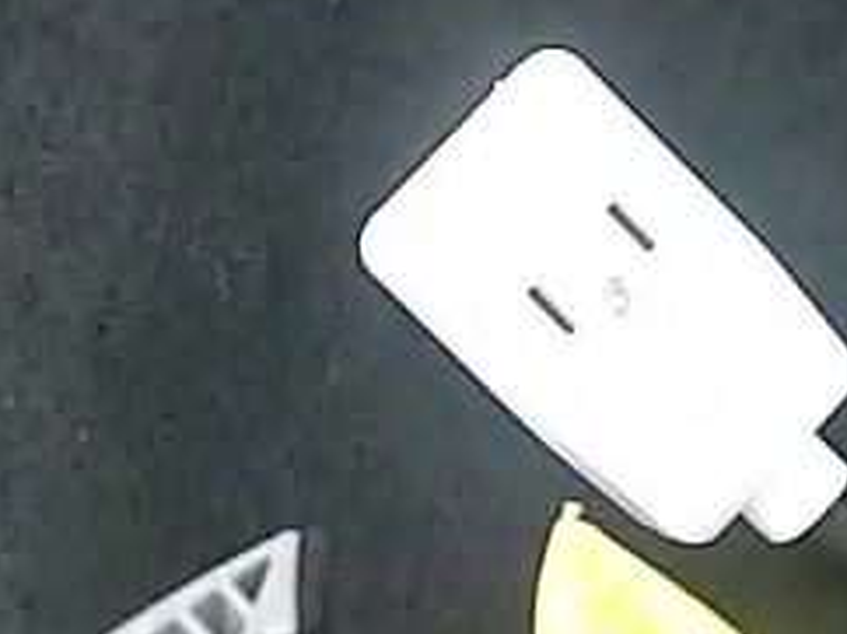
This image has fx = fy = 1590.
Could you tell me the width of the white two-prong plug located at (554,243)?

30mm

Find the depth of the white two-prong plug located at (554,243).

163mm

What would the white two-prong plug located at (554,243) measure tip to tip?

54mm

